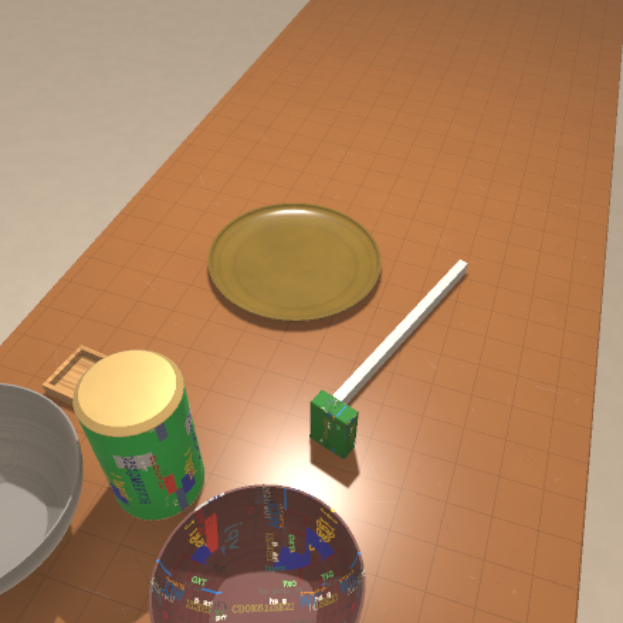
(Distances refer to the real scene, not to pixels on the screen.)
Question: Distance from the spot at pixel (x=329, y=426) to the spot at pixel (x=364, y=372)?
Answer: 7.7 centimeters

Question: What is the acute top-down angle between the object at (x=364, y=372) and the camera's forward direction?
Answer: 38°

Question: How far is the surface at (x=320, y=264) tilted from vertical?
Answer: 90°

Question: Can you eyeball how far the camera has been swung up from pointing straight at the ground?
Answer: 43°

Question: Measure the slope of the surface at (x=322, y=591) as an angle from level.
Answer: 47°

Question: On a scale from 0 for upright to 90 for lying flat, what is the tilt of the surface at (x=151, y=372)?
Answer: 90°

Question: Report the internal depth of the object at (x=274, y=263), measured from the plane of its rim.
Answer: 1.0 centimeters

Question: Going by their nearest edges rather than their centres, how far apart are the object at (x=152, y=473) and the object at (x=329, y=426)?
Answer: 8.6 centimeters

